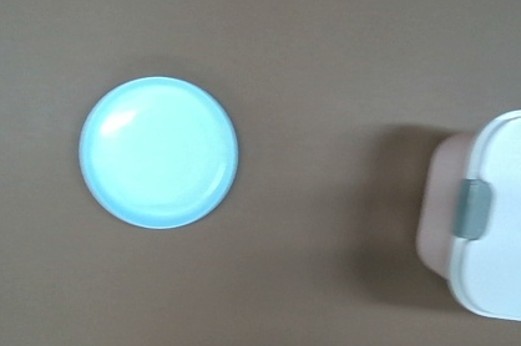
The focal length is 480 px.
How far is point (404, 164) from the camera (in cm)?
67.3
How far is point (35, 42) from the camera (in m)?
0.568
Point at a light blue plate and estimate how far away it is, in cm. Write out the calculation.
Location: (160, 146)
Edges: (80, 153), (237, 153)
Apparent size = 237 − 80 = 157 px
True size ≈ 19.0 cm
Distance from the camera = focal length × true size ÷ apparent size = 480 × 19.0 ÷ 157 = 58.1 cm
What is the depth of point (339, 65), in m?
0.641
